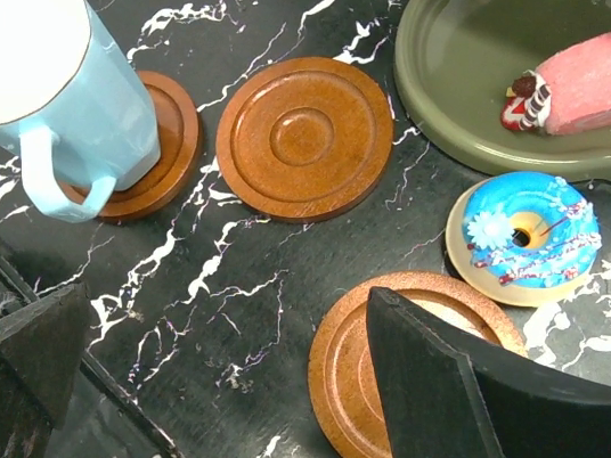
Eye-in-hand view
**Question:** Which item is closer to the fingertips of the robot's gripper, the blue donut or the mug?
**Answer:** mug

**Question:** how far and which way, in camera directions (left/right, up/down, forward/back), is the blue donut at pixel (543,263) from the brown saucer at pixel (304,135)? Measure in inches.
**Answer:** right by 4.1, down by 3.0 and back by 3.0

